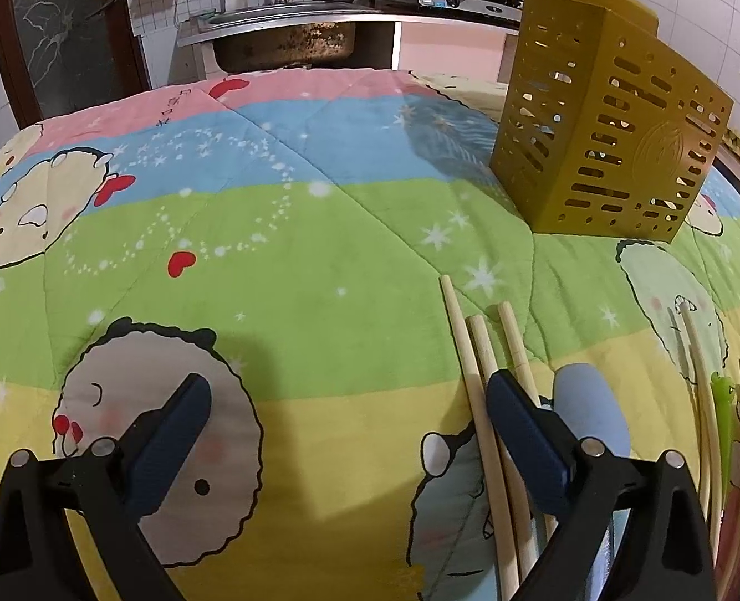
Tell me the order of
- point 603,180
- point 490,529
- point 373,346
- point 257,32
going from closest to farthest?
point 490,529 < point 373,346 < point 603,180 < point 257,32

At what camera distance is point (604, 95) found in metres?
0.11

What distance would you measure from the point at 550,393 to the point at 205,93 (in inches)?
13.78

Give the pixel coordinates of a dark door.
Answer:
(64,29)

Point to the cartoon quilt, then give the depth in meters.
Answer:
(291,240), 0.154 meters

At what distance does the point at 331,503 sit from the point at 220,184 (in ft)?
0.56

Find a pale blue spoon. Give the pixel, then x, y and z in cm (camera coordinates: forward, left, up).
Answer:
[591,411], at (10.9, -8.7, -4.4)

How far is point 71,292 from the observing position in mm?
125

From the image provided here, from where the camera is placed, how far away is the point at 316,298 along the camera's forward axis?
13.8cm

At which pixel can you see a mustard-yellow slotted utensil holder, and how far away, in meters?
[607, 140], 0.129 meters

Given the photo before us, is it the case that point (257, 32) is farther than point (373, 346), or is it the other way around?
point (257, 32)

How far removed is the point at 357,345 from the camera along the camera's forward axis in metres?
0.13

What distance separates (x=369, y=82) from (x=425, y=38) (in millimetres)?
897

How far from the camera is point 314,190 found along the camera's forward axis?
175 mm

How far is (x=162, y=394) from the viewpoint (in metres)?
0.11

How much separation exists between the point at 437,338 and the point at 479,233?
2.63 inches

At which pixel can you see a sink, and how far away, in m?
(286,35), 0.714 m

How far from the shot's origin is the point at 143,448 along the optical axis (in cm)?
6.4

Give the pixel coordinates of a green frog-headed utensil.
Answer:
(724, 406)

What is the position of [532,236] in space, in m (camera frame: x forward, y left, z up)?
(0.171, -0.090, 0.034)

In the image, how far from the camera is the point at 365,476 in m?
0.10

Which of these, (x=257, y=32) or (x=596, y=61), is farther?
(x=257, y=32)

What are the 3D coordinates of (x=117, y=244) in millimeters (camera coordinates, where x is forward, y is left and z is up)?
(145, 134, 29)
